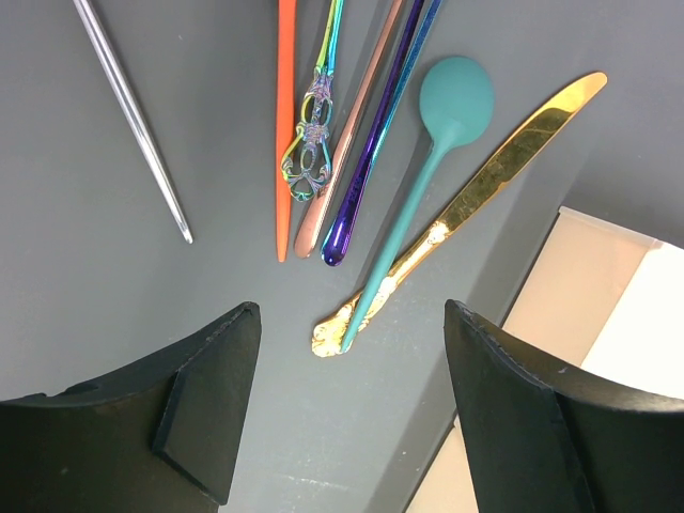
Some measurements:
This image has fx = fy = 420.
How far is pixel 431,346 to pixel 652,27? (Unit: m) Tell me briefly.

The direct distance between pixel 431,346 and pixel 652,27 works out to 0.219 m.

What's the depth to pixel 652,27? (Unit: m) Tell me briefly.

Pixel 652,27 has a depth from the camera of 0.224 m.

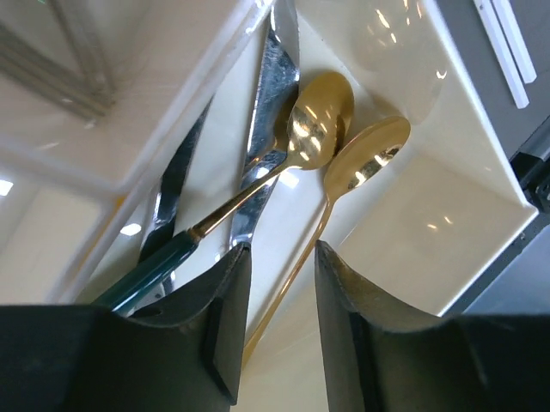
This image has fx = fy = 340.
How far is pixel 443,110 to pixel 261,63? (Unit: m) Tell me briefly.

The direct distance between pixel 443,110 and pixel 261,63 works out to 0.072 m.

What's the depth to pixel 90,265? (Unit: m) Tell me briefly.

Pixel 90,265 has a depth from the camera of 0.071 m.

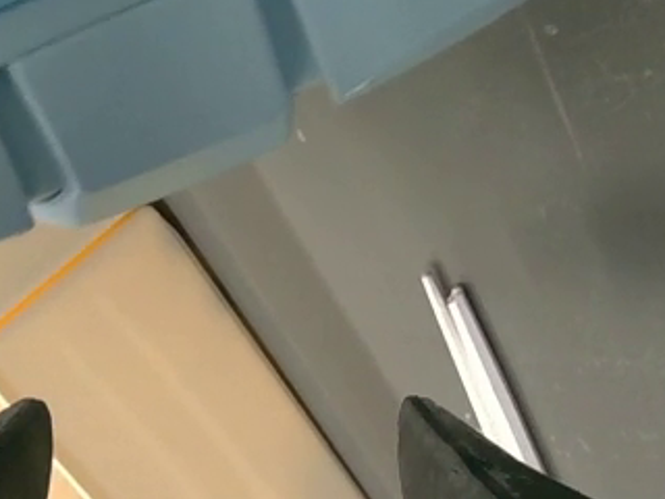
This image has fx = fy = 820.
How far is pixel 129,279 to pixel 537,140? (Unit: m) Tell me briefly.

The direct distance between pixel 129,279 and pixel 537,140 works out to 0.129 m.

What's the depth to pixel 119,173? (Unit: m) Tell me briefly.

Pixel 119,173 has a depth from the camera of 0.077 m.

